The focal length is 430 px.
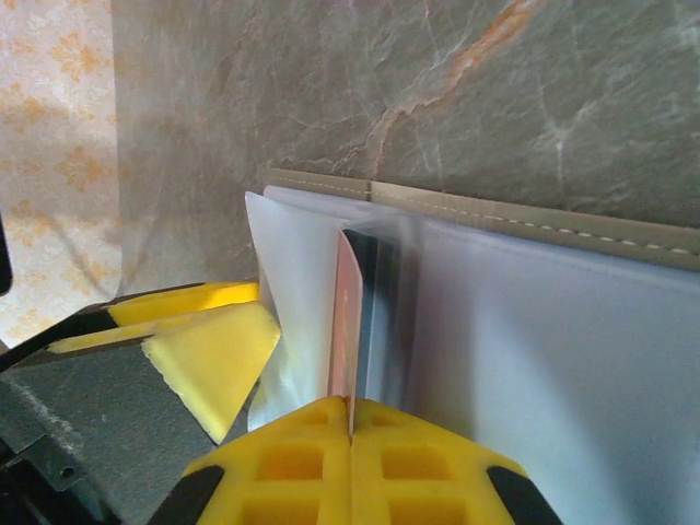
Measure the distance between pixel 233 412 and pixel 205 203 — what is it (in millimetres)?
148

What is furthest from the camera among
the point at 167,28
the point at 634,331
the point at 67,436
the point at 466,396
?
the point at 167,28

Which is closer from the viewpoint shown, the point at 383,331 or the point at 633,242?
the point at 633,242

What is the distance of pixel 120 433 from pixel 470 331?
9.5cm

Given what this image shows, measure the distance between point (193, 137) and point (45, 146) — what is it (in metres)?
0.422

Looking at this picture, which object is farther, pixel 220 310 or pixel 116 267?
pixel 116 267

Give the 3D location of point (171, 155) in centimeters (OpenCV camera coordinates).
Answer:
(-12.7, -7.2, 29.5)

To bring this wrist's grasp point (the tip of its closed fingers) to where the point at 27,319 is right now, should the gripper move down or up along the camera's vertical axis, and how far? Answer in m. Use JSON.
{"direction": "down", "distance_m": 0.045}

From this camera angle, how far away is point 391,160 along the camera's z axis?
110 millimetres

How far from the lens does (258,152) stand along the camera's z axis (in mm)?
176

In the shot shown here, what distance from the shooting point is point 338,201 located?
0.419 feet

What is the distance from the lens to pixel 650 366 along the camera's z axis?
62 mm

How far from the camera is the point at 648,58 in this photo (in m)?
0.062

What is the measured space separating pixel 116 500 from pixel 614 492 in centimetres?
11.8

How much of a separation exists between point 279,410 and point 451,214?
103mm

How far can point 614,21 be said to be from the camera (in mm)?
66

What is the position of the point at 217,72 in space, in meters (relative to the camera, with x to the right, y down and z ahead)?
(-0.068, -0.093, 0.211)

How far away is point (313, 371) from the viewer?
136 mm

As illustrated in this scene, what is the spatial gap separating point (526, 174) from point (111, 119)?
639 millimetres

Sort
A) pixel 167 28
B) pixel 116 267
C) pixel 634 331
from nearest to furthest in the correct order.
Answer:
1. pixel 634 331
2. pixel 167 28
3. pixel 116 267

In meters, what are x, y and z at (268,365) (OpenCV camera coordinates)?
(-0.032, 0.039, 0.157)

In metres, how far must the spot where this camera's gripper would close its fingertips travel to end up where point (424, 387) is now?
0.018

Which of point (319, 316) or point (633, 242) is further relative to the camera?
point (319, 316)

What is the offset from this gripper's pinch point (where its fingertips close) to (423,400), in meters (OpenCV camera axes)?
(0.016, -0.002, 0.007)

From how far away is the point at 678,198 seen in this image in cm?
6.0

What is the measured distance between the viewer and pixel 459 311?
9.0cm

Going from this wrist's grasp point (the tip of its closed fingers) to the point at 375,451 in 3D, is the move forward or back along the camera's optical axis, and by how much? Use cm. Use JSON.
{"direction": "back", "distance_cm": 2.4}
